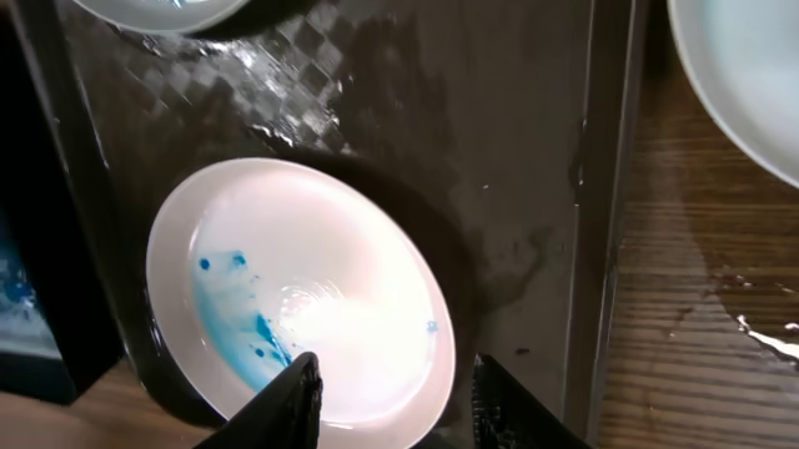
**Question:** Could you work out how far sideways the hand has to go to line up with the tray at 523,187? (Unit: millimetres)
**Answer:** Right 55 mm.

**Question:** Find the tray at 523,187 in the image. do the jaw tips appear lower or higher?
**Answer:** Lower.

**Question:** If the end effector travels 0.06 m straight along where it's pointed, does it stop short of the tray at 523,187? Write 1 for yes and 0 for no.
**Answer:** 1

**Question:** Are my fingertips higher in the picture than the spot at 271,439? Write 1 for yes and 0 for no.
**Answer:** 1.

